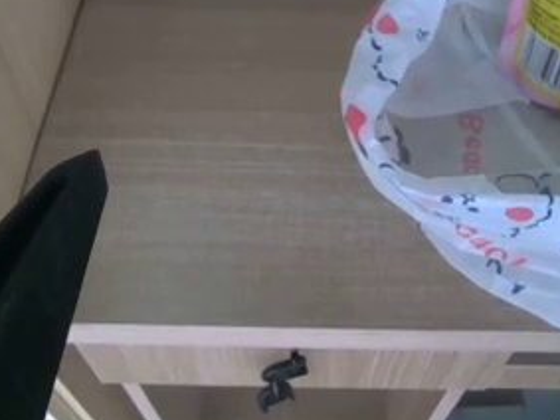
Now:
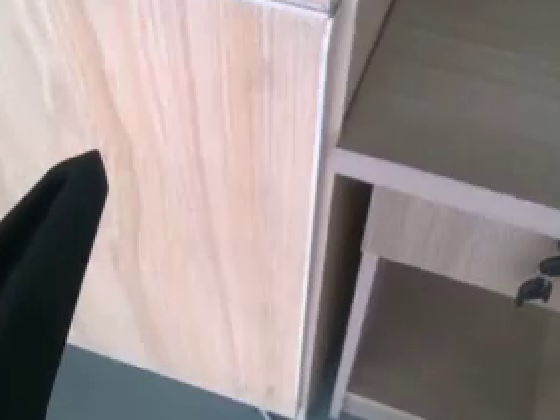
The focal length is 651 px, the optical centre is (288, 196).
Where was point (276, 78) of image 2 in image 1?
out of view
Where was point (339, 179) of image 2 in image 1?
hidden
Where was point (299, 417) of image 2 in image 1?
out of view
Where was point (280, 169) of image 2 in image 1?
out of view
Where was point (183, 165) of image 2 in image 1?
out of view
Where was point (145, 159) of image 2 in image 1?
out of view
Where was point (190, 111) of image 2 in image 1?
out of view
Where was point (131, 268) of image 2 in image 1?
out of view
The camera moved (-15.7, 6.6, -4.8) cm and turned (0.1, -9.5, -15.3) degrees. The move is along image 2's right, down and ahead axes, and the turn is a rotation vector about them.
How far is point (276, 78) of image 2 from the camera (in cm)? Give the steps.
Same point in image 1: out of view, so can't triangulate
Depth by eye ~ 40.7 cm
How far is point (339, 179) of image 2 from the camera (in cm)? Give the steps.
Same point in image 1: hidden, so can't triangulate
Depth by eye ~ 50.1 cm
